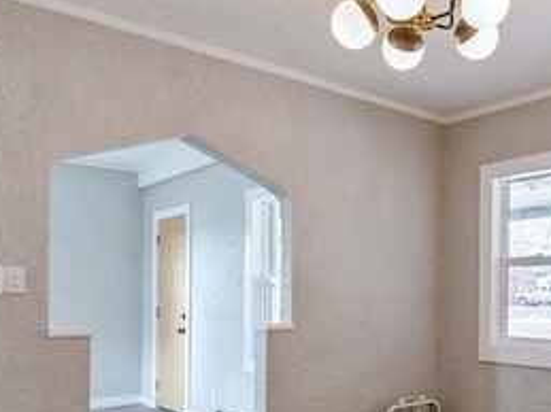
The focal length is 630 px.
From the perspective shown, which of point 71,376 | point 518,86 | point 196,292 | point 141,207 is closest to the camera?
point 71,376

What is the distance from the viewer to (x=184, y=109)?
361 cm

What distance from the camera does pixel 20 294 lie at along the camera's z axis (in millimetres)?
3079

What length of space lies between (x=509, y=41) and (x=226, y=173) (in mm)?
3440

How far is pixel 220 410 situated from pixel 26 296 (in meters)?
3.19

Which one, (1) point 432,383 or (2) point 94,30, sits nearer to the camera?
(2) point 94,30

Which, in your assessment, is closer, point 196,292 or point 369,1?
point 369,1

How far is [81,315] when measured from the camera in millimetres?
7250

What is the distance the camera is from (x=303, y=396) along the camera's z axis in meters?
3.81

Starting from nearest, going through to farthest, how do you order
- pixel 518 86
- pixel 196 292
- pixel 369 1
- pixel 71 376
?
pixel 369 1 → pixel 71 376 → pixel 518 86 → pixel 196 292

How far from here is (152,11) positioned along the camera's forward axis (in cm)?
333

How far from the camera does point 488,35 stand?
7.15 feet

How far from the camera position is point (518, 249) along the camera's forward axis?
4067 mm

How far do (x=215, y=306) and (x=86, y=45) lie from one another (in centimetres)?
335

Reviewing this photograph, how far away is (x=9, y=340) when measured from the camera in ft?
9.96

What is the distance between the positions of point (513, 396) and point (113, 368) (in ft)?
15.8

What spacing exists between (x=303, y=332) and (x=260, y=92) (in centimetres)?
143

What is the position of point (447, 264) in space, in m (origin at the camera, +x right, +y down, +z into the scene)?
(1.26, 0.42, 4.47)

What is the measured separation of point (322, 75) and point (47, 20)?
1469 mm

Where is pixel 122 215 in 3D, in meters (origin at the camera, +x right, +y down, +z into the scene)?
(-1.63, 0.16, 7.69)

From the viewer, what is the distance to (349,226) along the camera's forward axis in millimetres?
4123

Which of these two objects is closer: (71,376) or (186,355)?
(71,376)

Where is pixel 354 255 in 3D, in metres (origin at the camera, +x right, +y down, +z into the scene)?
(0.52, 0.33, 4.11)
